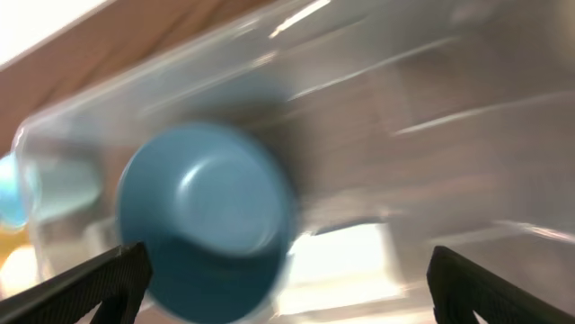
Operator: Say whether the blue bowl located at column 207, row 206 is left of the gripper.
Robot: Yes
Operator: How far is the blue bowl located at column 207, row 206 in front of your fingers, counting only the gripper's forward direction? Round it.
Robot: 20 cm
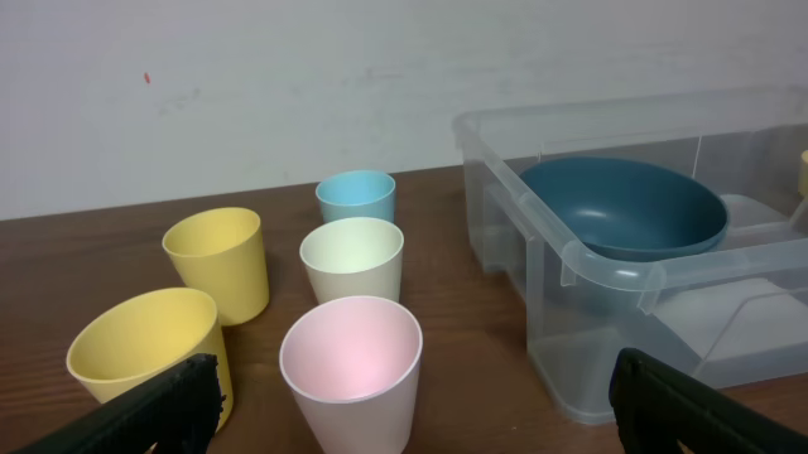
Operator: Say whether the blue bowl located at column 638, row 209 is left of the gripper.
Robot: No
Operator: How far is the blue bowl located at column 638, row 209 in front of your fingers, counting only the gripper's forward direction? Round it.
Robot: 29 cm
